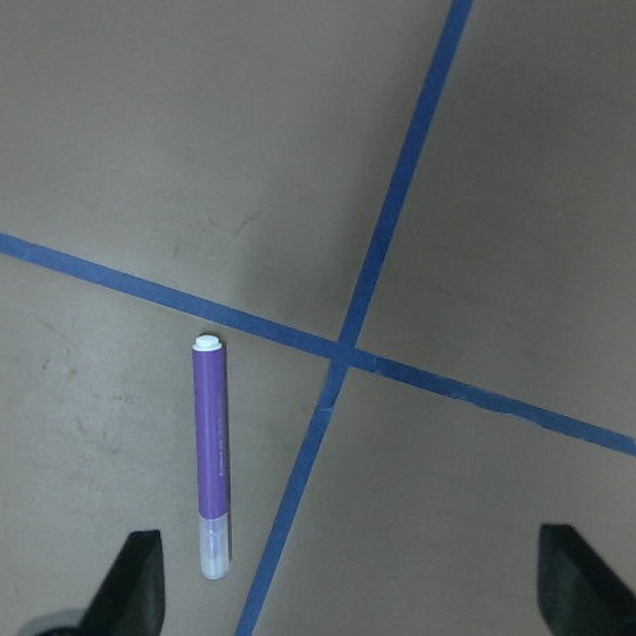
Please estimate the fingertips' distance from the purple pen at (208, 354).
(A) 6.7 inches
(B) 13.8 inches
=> A
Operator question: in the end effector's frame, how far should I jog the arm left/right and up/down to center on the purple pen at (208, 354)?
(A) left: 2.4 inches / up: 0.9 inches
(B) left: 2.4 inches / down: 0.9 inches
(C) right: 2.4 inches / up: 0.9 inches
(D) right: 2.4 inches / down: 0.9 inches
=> A
